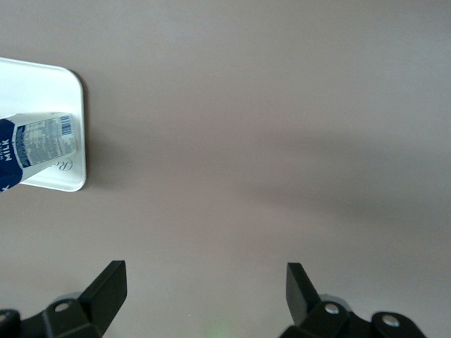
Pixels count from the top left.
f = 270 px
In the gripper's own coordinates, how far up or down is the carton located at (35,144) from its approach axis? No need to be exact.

You'd move 7 centimetres up.

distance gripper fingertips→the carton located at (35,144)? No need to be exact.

The gap is 37 centimetres.

